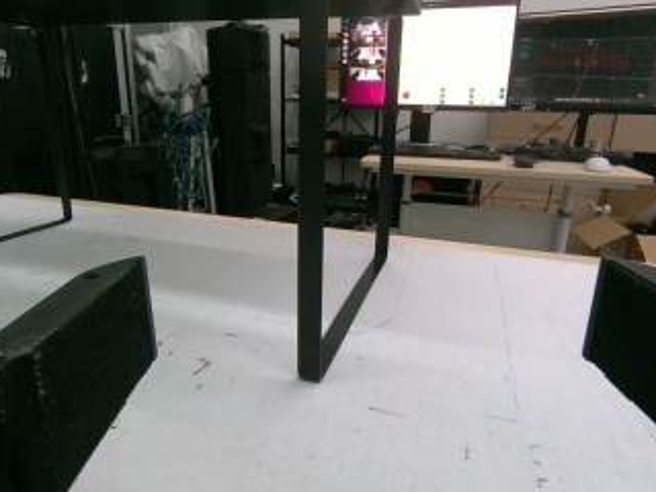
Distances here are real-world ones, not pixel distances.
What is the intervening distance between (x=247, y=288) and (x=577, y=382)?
222 mm

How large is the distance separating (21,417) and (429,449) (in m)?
0.164

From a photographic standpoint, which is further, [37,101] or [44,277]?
[37,101]

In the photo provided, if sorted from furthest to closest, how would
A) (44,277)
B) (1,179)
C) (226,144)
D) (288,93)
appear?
(288,93)
(226,144)
(1,179)
(44,277)

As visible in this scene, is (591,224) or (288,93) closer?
(591,224)

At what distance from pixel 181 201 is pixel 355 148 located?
1236mm

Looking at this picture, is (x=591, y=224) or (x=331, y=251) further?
(x=591, y=224)

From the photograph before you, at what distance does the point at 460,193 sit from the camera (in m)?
2.197

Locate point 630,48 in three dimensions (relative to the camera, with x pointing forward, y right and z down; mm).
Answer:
(1360, 931, -609)

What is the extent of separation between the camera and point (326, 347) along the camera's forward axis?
0.827 ft

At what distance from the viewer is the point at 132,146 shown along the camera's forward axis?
197.8cm

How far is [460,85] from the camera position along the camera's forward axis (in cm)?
153.0

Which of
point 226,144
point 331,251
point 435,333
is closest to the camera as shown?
point 435,333

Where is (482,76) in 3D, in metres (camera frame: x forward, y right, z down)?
(1.499, 0.522, -0.571)

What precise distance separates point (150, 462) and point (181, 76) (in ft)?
9.354

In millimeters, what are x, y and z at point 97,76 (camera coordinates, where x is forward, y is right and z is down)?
(2211, -1154, -846)

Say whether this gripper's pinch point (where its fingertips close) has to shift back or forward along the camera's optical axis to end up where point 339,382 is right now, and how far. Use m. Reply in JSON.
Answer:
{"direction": "forward", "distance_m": 0.113}

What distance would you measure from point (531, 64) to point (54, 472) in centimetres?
173.5

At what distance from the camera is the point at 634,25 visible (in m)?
1.342

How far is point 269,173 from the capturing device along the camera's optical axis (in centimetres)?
267.4

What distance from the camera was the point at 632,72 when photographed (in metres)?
1.371

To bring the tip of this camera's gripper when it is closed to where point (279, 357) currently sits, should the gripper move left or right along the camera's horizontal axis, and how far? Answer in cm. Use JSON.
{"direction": "left", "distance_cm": 3.5}

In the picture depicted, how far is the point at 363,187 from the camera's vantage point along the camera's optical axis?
329.5 cm

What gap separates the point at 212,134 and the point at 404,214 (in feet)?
4.206

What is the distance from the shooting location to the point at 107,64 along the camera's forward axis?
2.264 metres

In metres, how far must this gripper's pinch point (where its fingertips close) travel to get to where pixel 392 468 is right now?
0.103

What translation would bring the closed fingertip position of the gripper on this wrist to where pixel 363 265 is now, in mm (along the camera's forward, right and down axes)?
(277, 22, 11)
